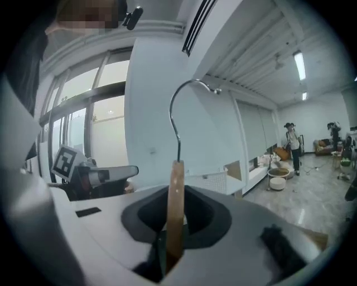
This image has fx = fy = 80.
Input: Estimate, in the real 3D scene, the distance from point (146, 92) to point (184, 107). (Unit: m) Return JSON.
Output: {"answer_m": 0.70}
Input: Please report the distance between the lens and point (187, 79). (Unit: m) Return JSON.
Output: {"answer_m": 1.47}
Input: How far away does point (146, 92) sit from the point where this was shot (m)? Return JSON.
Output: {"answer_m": 1.26}
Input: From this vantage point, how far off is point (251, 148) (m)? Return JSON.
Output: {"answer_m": 2.04}
